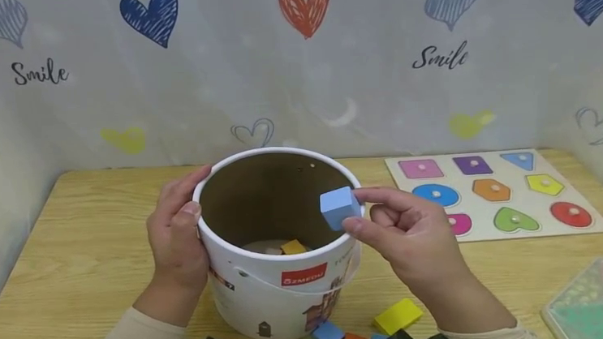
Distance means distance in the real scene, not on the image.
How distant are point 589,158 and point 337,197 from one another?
615 mm

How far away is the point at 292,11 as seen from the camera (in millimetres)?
545

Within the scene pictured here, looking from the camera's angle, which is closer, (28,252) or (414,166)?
(28,252)

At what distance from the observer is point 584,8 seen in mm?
600

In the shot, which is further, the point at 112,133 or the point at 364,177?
the point at 364,177

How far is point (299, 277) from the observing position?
363 millimetres

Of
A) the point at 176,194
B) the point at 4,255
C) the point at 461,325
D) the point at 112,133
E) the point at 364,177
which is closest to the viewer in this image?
the point at 461,325

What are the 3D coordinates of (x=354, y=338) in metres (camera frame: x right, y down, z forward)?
(0.065, 0.234, 0.472)

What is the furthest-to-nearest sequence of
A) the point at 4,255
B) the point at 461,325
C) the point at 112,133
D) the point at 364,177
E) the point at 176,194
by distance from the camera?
the point at 364,177, the point at 112,133, the point at 4,255, the point at 176,194, the point at 461,325

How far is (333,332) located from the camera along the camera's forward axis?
0.479 m

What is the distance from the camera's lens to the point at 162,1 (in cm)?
50.4

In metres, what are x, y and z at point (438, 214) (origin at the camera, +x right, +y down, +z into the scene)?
(0.123, 0.046, 0.368)

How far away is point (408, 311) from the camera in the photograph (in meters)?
0.513

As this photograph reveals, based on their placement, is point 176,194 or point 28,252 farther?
point 28,252

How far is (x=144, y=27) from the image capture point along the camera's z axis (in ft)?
1.726

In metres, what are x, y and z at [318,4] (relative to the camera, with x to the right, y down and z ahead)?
(0.020, -0.247, 0.553)

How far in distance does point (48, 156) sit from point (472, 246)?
731 mm

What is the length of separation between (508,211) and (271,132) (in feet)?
1.377

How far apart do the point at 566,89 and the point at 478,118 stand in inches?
5.34

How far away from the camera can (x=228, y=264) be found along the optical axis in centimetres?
36.0

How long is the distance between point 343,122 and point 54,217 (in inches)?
21.15

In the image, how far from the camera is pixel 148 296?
0.366 metres

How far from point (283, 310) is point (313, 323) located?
0.248ft
